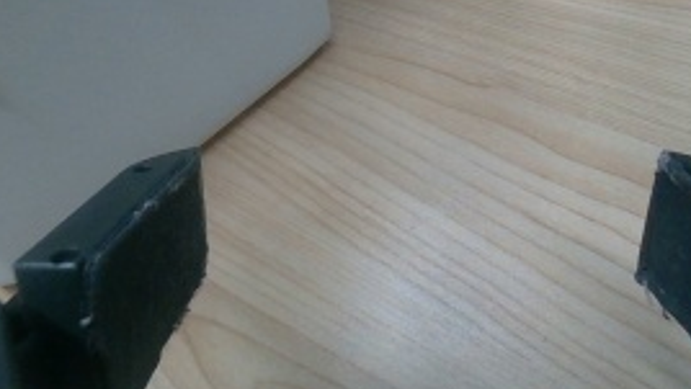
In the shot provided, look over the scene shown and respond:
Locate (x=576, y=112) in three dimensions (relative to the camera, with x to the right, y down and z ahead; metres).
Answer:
(0.079, -0.028, 0.188)

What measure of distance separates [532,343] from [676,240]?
61 millimetres

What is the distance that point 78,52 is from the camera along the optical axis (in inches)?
5.97

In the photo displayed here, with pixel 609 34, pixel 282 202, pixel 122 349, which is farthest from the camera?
pixel 609 34

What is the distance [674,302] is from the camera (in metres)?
0.087

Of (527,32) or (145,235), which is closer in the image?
(145,235)

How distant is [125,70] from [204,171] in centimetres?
4.6

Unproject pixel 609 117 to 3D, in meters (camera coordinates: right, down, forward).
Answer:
(0.089, -0.026, 0.185)

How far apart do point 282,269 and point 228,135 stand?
66 millimetres

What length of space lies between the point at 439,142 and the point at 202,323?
0.307 feet

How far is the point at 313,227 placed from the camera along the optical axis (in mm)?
172

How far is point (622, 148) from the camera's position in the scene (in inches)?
6.87

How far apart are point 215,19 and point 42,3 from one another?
0.178ft

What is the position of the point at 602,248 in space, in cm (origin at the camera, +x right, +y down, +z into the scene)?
(7.0, 1.5, 15.2)

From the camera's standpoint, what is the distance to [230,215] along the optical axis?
18.2 cm

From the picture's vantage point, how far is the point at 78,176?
6.77 inches

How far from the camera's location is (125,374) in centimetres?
7.3

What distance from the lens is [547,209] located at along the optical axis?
0.163 meters

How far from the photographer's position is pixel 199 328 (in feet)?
0.509

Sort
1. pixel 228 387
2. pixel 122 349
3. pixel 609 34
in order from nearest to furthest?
pixel 122 349, pixel 228 387, pixel 609 34

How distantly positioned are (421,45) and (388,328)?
127mm

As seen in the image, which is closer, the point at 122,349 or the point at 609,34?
the point at 122,349

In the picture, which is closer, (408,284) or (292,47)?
(408,284)
